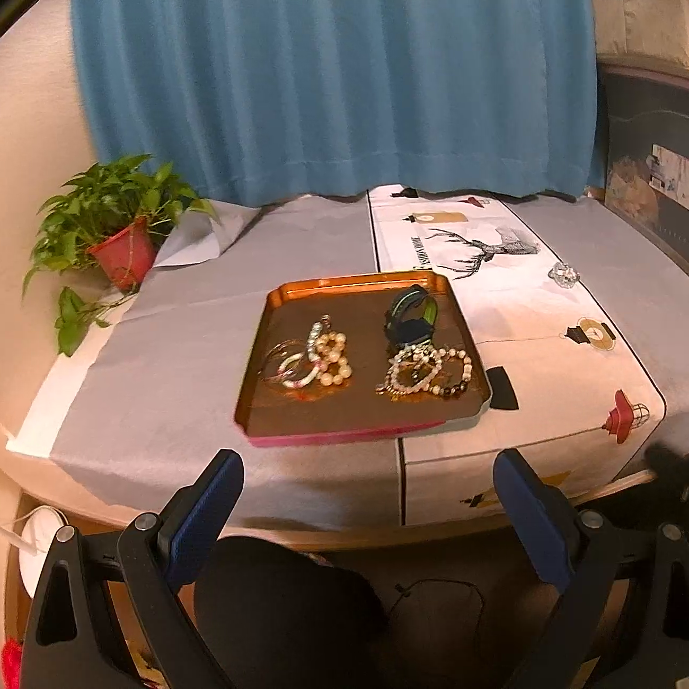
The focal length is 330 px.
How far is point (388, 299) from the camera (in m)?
0.438
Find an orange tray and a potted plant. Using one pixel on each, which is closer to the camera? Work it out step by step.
Orange tray: at (285, 403), depth ≈ 33.4 cm
Potted plant: at (116, 233), depth ≈ 49.1 cm
Comparison: 33.4 < 49.1
Closer: orange tray
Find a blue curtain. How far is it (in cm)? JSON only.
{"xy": [338, 95], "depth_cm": 52.5}
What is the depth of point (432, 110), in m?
0.532
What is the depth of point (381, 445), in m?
0.288
